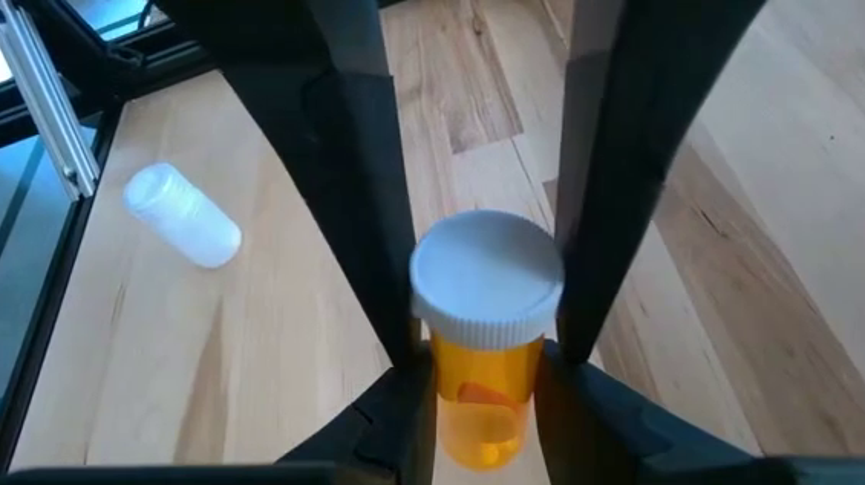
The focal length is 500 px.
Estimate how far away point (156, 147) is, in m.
0.383
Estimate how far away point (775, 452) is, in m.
0.178
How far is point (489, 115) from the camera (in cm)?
30.2
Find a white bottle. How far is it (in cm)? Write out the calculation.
Position in the image: (167, 204)
Edges: (135, 174), (229, 257)
Apparent size = √((229 − 135)² + (257 − 174)²) = 125 px
Actual size ≈ 6.6 cm
Depth = focal length × actual size ÷ apparent size = 500 × 6.6 ÷ 125 = 26.4 cm
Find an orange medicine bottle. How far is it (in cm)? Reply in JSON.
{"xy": [487, 273], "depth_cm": 7.9}
